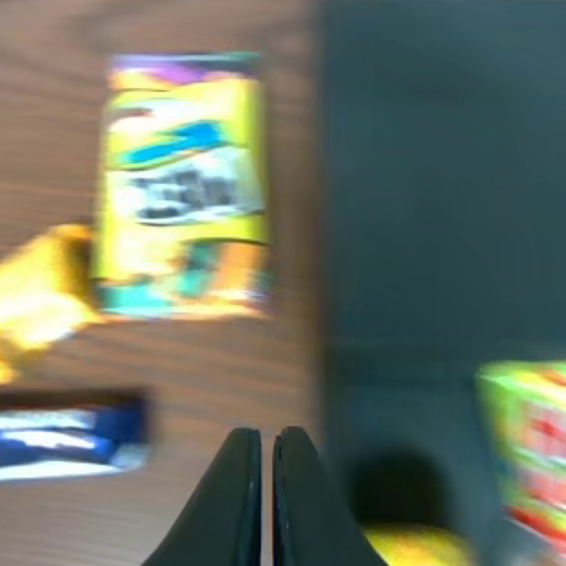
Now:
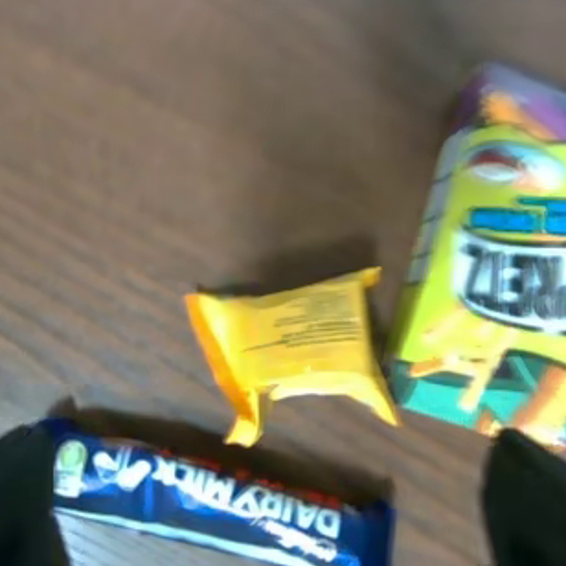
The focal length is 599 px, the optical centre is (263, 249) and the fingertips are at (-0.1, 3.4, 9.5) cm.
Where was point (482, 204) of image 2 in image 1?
[128, 147]
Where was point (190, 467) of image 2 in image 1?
out of view
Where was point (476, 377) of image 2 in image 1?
[161, 270]
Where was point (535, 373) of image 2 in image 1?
[210, 252]
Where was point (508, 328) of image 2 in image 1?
[175, 226]
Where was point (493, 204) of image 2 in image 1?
[137, 144]
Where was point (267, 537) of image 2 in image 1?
[33, 446]
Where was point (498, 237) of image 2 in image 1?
[145, 166]
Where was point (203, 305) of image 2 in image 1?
out of view
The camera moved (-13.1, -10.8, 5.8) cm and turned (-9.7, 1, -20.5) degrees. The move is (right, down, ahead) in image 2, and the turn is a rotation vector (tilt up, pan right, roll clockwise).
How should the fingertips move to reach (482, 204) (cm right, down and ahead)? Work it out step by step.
Same point in image 1: (128, 147)
Lens distortion: small
Without the rotation = (128, 147) rotated by (9.7, -1, 20.5) degrees = (175, -6)
Shift in x = 175 - 482 = -307 px
Pixels from centre = 175 - 263 = -88 px
Depth = (focal length * move right - pixels from centre * move ahead) / shift = (599 * (-13.1) - (-88) * 5.8) / (-307) = (-7846.9 - (-510.4)) / (-307) = -7336.5 / (-307) = 23.9 cm
Right of the camera = (x - centre x) * depth / focal length = (482 - 263) * 23.9 / 599 = 8.7 cm
Down from the camera = (y - centre y) * depth / focal length = (204 - 249) * 23.9 / 599 = -1.8 cm
Offset = (right, down, depth) - fingertips = (8.7, -1.8, 23.9) - (-0.1, 3.4, 9.5) = (8.8, -5.2, 14.4) cm
Would the fingertips close on that exact spot? no
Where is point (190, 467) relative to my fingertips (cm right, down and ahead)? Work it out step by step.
Same point in image 1: out of view, so can't triangulate
Depth by eye: about 22.4 cm
Right of the camera = (x - centre x) * depth / focal length = (190 - 263) * 22.4 / 599 = -2.7 cm
Down from the camera = (y - centre y) * depth / focal length = (467 - 249) * 22.4 / 599 = 8.2 cm
Offset = (right, down, depth) - fingertips = (-2.7, 8.2, 22.4) - (-0.1, 3.4, 9.5) = (-2.6, 4.8, 12.9) cm
Would the fingertips close on that exact spot? no
